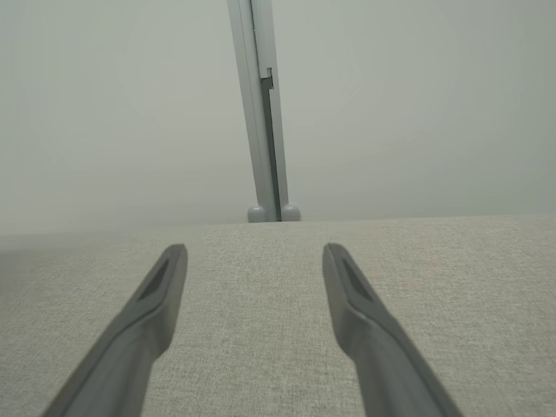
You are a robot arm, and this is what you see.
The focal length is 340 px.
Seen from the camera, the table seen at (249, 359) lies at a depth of 0.197 m.
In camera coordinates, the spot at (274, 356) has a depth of 0.198 m.
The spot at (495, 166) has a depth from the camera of 0.630 m.
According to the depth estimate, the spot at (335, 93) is 0.605 m from the camera.
